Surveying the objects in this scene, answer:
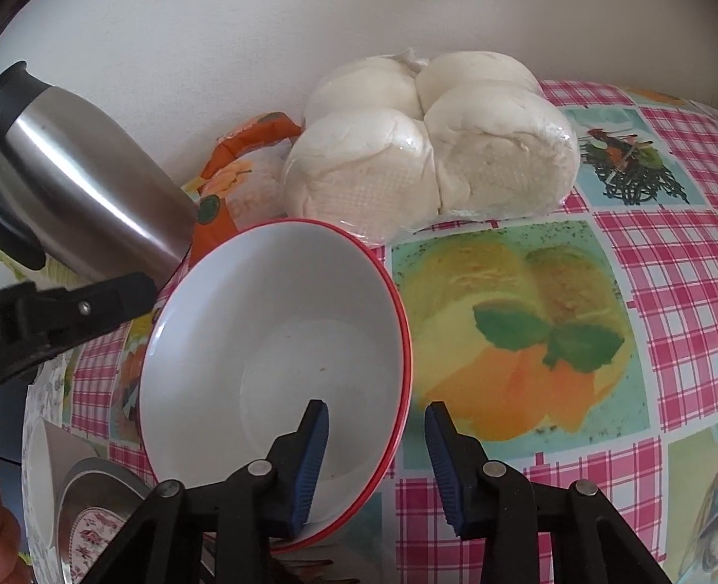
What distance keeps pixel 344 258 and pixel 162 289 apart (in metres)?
0.218

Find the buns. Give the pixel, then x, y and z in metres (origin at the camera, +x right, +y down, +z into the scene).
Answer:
(440,153), at (0.033, -0.058, 0.119)

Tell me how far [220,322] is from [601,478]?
180mm

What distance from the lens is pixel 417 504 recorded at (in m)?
0.106

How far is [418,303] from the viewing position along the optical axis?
0.482 ft

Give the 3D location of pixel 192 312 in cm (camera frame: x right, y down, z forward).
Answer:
(-7.4, 0.7, 12.6)

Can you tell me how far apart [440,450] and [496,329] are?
6.9 centimetres

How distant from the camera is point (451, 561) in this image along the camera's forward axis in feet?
0.287

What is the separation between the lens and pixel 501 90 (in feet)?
0.350

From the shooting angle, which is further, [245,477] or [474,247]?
[474,247]

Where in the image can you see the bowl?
(275, 354)

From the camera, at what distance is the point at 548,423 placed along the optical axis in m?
0.102

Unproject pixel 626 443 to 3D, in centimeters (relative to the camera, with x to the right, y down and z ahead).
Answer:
(11.0, 5.9, 8.3)

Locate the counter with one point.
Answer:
(676, 282)

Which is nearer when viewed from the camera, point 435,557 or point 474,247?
point 435,557

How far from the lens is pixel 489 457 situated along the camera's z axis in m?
0.105

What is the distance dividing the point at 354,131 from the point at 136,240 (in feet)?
0.659

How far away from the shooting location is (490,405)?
115 millimetres

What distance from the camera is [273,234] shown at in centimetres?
11.7

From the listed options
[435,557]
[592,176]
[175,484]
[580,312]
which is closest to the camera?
[175,484]
